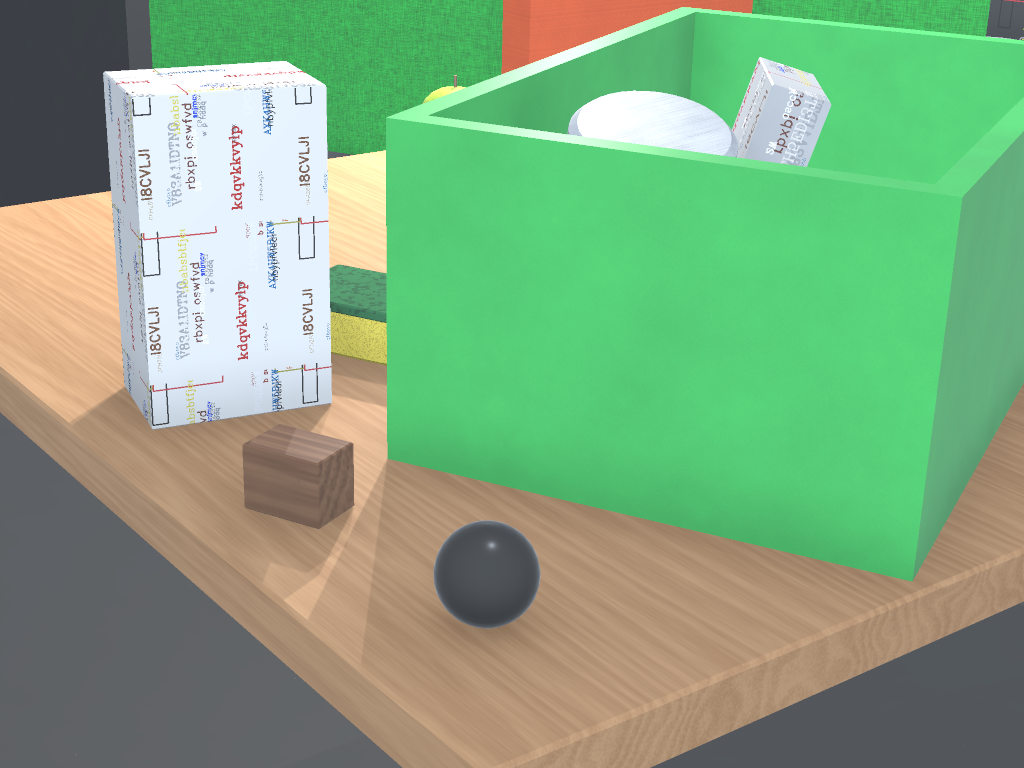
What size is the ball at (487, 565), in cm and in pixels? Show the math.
Real span ≈ 4.2 cm
Endpoints: (487, 520), (487, 627)
Apparent span = 627 - 520 = 107 px
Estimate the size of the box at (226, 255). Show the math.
Real span ≈ 17.9 cm
Endpoints: (213, 65), (237, 416)
Apparent span = √((237 - 213)² + (416 - 65)²) = 352 px
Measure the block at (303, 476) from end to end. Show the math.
Real span ≈ 5.2 cm
Endpoints: (243, 461), (353, 490)
Apparent span = √((353 - 243)² + (490 - 461)²) = 114 px
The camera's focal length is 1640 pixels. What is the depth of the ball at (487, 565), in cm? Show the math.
Distance = focal length × real span / apparent span = 1640 × 4.2 / 107 = 64.4 cm
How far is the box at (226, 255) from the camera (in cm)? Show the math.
Distance = focal length × real span / apparent span = 1640 × 17.9 / 352 = 83.4 cm
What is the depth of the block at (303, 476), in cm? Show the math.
Distance = focal length × real span / apparent span = 1640 × 5.2 / 114 = 74.8 cm
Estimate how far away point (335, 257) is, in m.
1.110
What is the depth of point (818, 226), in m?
0.672
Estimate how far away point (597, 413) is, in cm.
74.7
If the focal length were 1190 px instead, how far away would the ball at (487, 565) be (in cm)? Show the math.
Distance = focal length × real span / apparent span = 1190 × 4.2 / 107 = 46.7 cm
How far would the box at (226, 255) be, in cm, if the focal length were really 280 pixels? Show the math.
Distance = focal length × real span / apparent span = 280 × 17.9 / 352 = 14.2 cm
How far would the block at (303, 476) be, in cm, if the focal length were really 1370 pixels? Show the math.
Distance = focal length × real span / apparent span = 1370 × 5.2 / 114 = 62.5 cm
